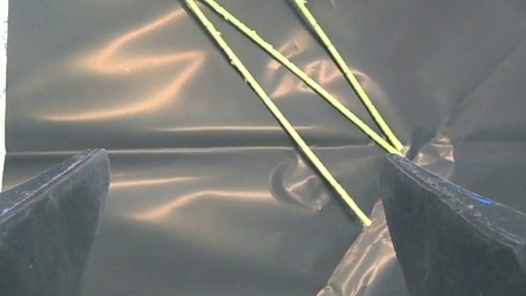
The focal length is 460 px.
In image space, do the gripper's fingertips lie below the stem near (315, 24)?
Yes.
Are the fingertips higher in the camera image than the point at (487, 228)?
Yes.
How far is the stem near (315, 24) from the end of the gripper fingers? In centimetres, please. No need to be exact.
Around 28 cm to the stem near (315, 24).
